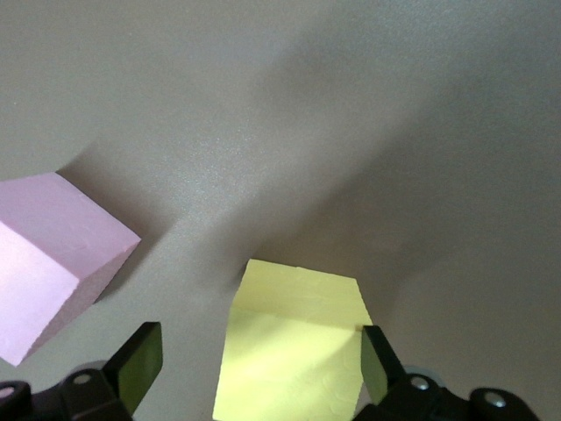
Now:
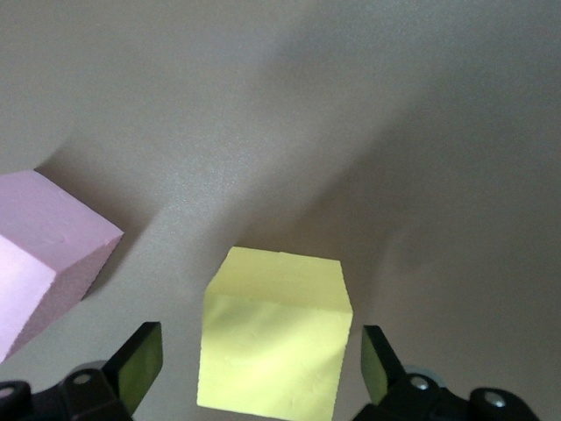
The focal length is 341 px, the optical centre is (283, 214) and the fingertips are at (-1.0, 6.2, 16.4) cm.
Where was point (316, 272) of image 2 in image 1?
[334, 289]
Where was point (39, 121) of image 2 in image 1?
[64, 125]
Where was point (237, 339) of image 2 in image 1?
[259, 356]
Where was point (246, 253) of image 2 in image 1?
[265, 267]
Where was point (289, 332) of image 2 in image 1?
[310, 350]
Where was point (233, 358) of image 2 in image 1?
[254, 374]
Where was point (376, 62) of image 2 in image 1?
[382, 68]
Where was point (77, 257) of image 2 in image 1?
[98, 264]
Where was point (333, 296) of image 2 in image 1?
[354, 315]
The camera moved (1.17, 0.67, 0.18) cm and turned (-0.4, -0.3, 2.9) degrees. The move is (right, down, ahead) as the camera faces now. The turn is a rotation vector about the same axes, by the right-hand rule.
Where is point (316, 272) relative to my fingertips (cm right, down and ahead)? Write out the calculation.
Same point in image 1: (334, 289)
Lens distortion: small
Corrected for the turn = (334, 289) rotated by (0.4, 0.3, -2.9) degrees = (339, 284)
Disparity in x = 339 - 316 = 23 px
Pixels from centre = 339 - 283 = 56 px
Depth = (focal length × move right - pixels from centre × move ahead) / disparity = (341 × 1.17 - 56 × 0.18) / 23 = (398.97 - 10.08) / 23 = 388.89 / 23 = 16.9 cm
Right of the camera = (x - centre x) × depth / focal length = (316 - 283) × 16.9 / 341 = 1.6 cm
Down from the camera = (y - centre y) × depth / focal length = (272 - 214) × 16.9 / 341 = 2.9 cm
From the fingertips = (right, down, depth) - fingertips = (1.6, 2.9, 16.9) - (-1.0, 6.2, 16.4) = (2.6, -3.3, 0.5) cm
Would closing now pinch that exact spot? no
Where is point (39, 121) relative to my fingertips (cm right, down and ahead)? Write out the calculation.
Same point in image 1: (64, 125)
Lens distortion: small
Corrected for the turn = (64, 125) rotated by (0.4, 0.3, -2.9) degrees = (62, 134)
Disparity in x = 62 - 39 = 23 px
Pixels from centre = 62 - 283 = -221 px
Depth = (focal length × move right - pixels from centre × move ahead) / disparity = (341 × 1.17 - (-221) × 0.18) / 23 = (398.97 - (-39.78)) / 23 = 438.75 / 23 = 19.1 cm
Right of the camera ≈ -13.8 cm
Down from the camera ≈ -5.3 cm
From the fingertips = (right, down, depth) - fingertips = (-13.8, -5.3, 19.1) - (-1.0, 6.2, 16.4) = (-12.8, -11.5, 2.7) cm
Would closing now pinch that exact spot? no
